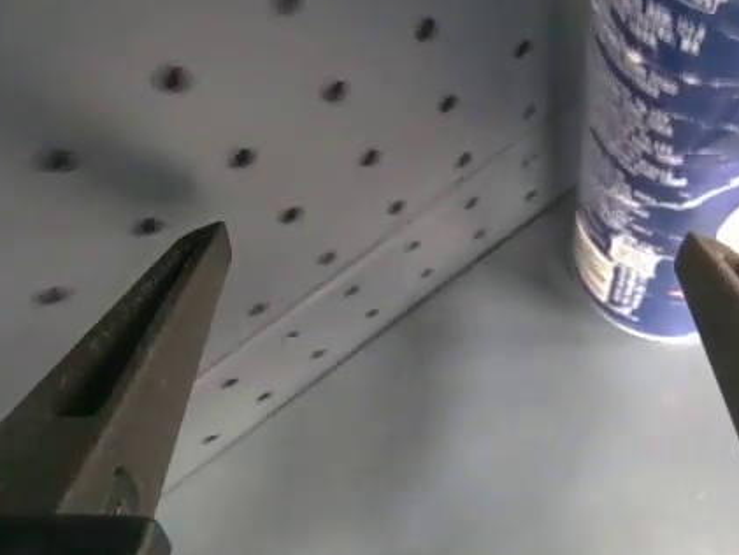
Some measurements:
Question: Say which is more distant from the camera: pixel x=513, y=65 or pixel x=374, y=554.
Answer: pixel x=374, y=554

Question: please estimate depth for pixel x=51, y=157
Answer: 102 mm

Question: How distant is pixel x=146, y=246 from pixel x=51, y=157?
Answer: 30 mm

Question: At what distance from the camera does pixel x=139, y=20 appear?
Answer: 93 mm

Question: From the camera, how far is pixel x=146, y=246?
Answer: 128 mm

